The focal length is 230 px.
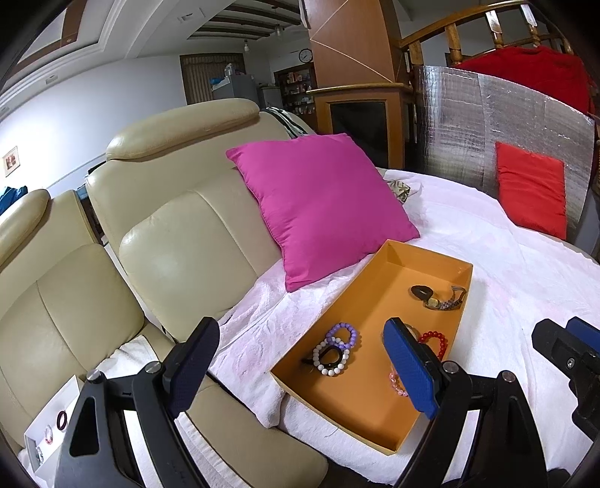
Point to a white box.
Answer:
(49, 424)

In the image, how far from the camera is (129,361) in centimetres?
36.0

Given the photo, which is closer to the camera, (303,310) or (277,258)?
(303,310)

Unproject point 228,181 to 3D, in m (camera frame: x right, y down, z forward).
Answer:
(-0.173, -0.186, 0.523)

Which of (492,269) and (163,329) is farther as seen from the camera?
(163,329)

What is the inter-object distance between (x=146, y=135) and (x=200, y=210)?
264 millimetres

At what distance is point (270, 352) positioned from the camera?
1.250ft

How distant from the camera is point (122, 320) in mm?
432

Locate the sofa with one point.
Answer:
(180, 225)

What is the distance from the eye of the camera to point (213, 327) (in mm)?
106

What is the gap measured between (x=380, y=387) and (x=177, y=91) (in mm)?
4503

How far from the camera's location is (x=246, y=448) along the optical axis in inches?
9.43

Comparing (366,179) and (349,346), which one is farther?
(366,179)

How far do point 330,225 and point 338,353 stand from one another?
0.247m

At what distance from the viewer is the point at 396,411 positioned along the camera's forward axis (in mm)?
245

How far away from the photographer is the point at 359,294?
16.70 inches

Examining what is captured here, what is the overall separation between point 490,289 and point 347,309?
32.5cm

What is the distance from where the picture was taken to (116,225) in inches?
16.21

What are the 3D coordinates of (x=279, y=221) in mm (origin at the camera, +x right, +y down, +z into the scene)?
(-41, -74, 463)
